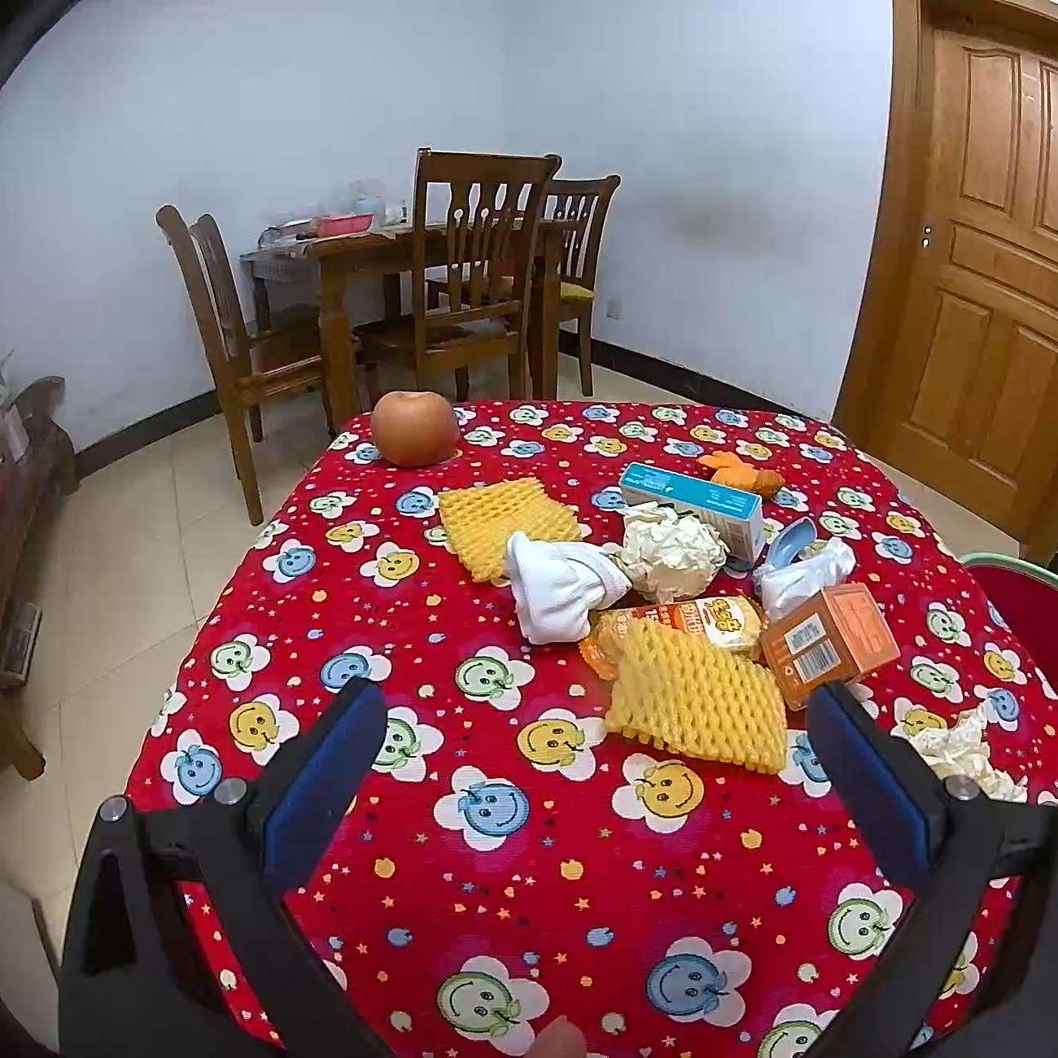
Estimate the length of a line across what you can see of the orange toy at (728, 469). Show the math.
True size ≈ 7.3 cm
Endpoints: (697, 460), (783, 485)
Size in the image = √((783 - 697)² + (485 - 460)²) = 90 px
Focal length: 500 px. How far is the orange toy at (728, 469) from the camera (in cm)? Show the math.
Depth = focal length × true size / size in the image = 500 × 7.3 / 90 = 40.6 cm
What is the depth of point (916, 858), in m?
0.06
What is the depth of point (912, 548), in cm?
35.0
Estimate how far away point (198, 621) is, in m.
0.90
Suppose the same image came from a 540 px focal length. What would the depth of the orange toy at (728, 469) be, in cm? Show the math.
Depth = focal length × true size / size in the image = 540 × 7.3 / 90 = 43.8 cm
